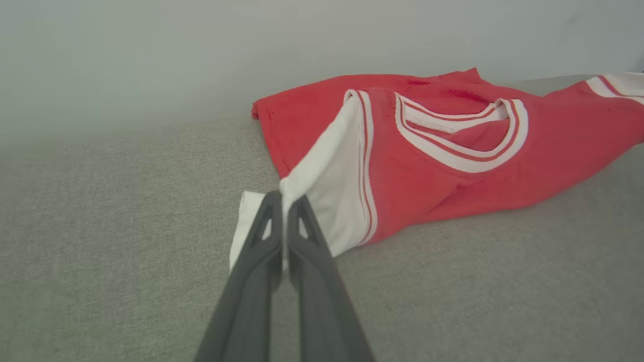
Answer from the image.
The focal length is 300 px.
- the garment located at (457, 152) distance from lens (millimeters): 253
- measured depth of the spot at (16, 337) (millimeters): 142
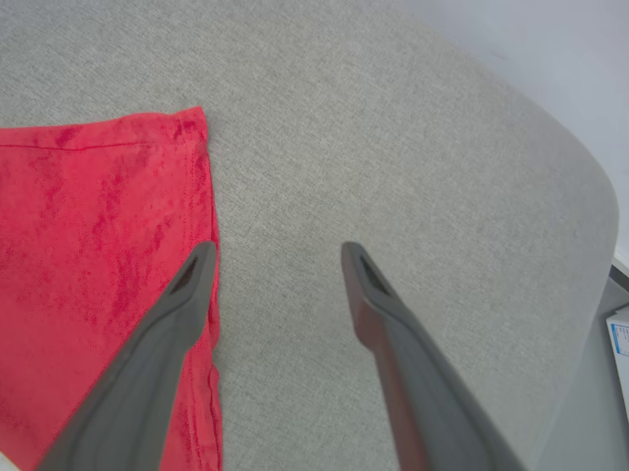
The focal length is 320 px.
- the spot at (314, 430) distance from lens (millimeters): 224
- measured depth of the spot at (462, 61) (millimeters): 307
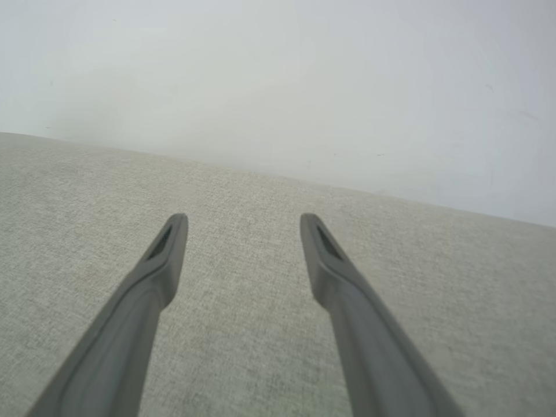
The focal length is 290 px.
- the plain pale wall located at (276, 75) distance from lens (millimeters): 451
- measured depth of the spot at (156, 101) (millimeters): 520
